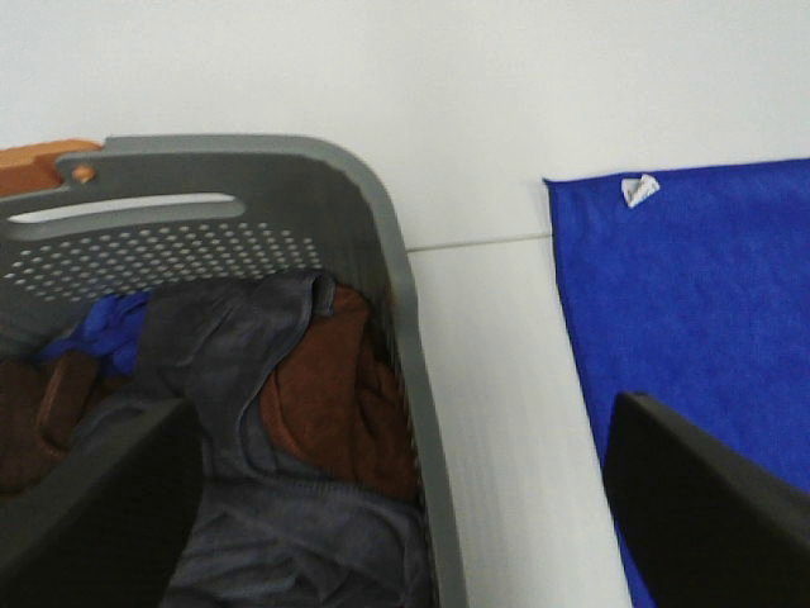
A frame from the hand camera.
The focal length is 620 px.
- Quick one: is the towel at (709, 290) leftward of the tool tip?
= No
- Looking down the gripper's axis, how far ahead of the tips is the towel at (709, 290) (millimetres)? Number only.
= 300
